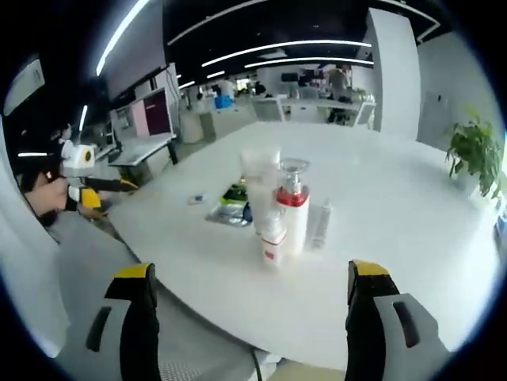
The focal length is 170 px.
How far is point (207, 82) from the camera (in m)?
4.389
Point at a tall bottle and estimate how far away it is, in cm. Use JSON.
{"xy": [293, 194], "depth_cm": 20.4}
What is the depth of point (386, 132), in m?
1.885
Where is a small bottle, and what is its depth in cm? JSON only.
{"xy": [273, 233], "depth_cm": 20.1}
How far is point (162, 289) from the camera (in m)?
0.240
